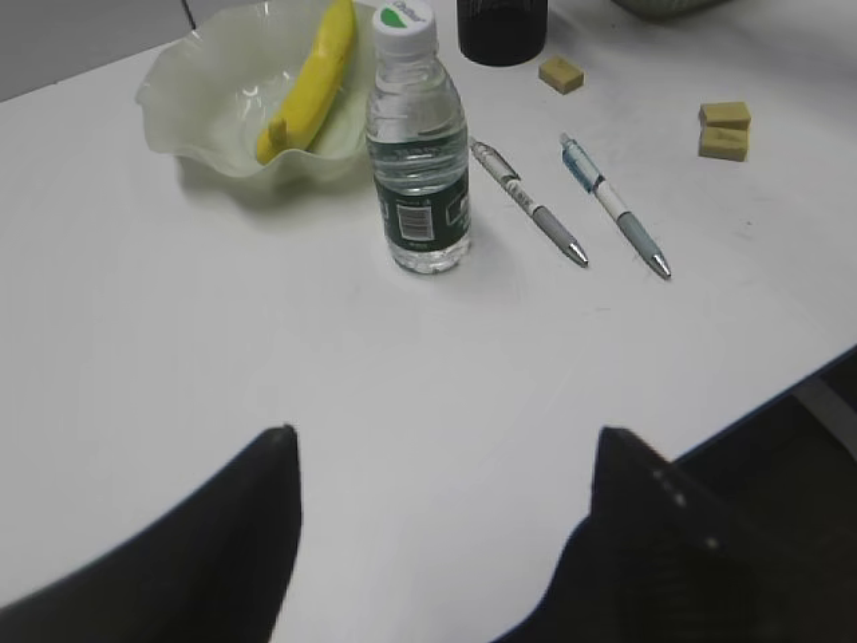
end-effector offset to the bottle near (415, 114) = 1.1 cm left, then 3.7 cm up, then 25.7 cm forward.
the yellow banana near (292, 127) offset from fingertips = 10.5 cm left, then 1.4 cm up, then 39.6 cm forward.
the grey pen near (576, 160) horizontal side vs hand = Right.
